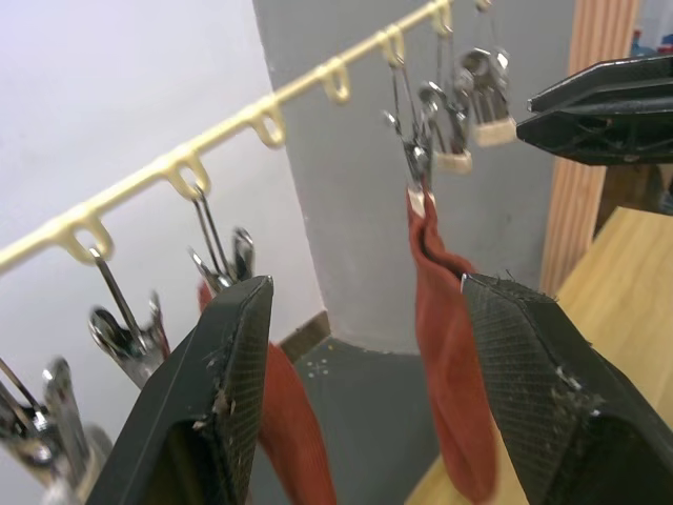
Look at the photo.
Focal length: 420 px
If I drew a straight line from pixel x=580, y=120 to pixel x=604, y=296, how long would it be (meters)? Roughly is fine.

That's roughly 0.28 metres.

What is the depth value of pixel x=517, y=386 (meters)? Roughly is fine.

It's about 0.07 metres away.

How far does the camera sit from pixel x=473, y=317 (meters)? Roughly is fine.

0.10 metres or so.

